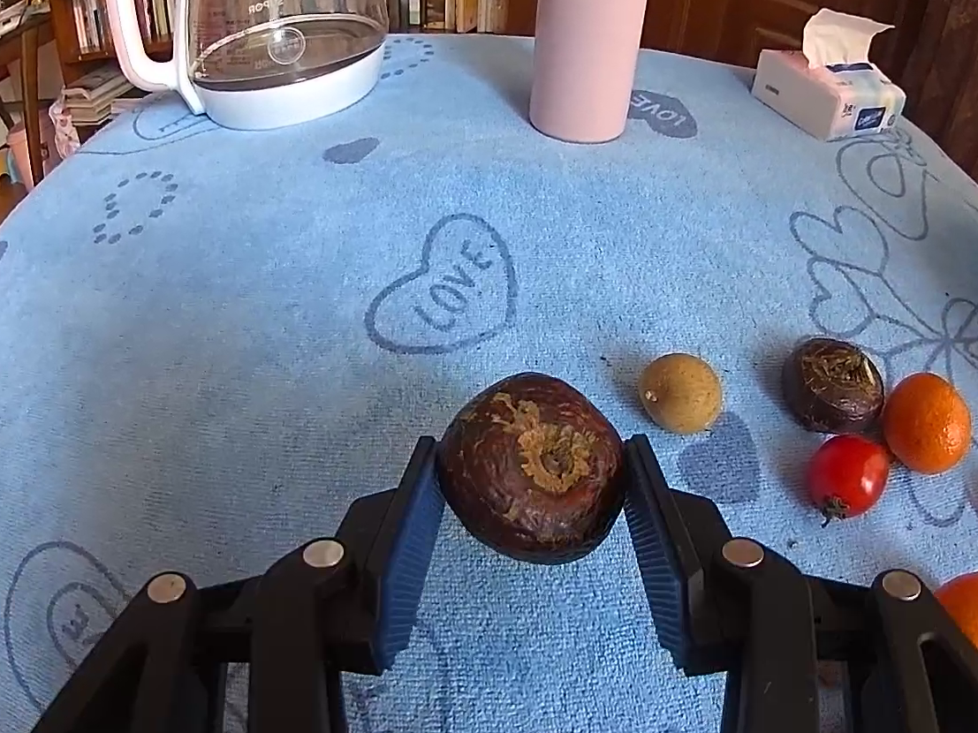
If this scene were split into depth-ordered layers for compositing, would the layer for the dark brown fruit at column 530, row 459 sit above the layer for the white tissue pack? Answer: Yes
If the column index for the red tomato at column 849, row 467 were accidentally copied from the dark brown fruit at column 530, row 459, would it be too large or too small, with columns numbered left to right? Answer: Too small
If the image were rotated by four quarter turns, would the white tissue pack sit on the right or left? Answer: Right
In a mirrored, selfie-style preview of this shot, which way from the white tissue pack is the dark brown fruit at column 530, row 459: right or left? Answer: Right
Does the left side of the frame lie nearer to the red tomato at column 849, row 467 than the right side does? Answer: No
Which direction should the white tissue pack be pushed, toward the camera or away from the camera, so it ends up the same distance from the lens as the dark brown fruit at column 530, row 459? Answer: Toward the camera
